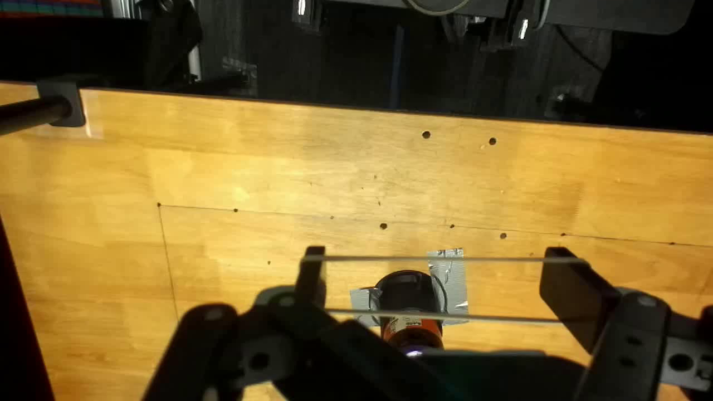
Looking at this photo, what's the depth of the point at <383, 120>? Its depth is about 489 millimeters.
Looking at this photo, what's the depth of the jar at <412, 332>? Its depth is about 479 millimeters.
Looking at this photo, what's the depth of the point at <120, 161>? Its depth is about 523 millimeters.
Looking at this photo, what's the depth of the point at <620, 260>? Its depth is about 553 millimeters.
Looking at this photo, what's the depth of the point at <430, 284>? Its depth is about 567 millimeters.
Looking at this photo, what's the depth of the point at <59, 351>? Its depth is about 662 millimeters.
